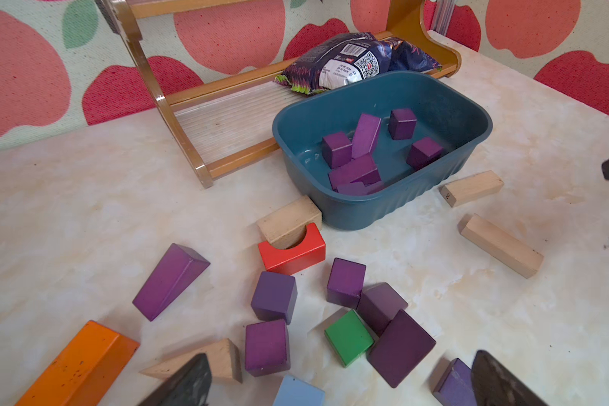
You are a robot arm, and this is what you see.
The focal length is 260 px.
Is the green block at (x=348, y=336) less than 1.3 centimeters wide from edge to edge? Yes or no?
No

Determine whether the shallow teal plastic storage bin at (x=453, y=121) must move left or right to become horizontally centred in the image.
Left

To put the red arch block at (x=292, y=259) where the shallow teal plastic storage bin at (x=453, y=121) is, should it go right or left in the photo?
Right

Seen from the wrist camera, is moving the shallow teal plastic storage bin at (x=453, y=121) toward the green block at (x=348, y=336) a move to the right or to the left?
Left

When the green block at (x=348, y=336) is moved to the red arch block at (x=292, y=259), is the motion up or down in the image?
Up

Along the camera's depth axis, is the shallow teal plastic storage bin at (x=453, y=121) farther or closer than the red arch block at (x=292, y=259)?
Farther

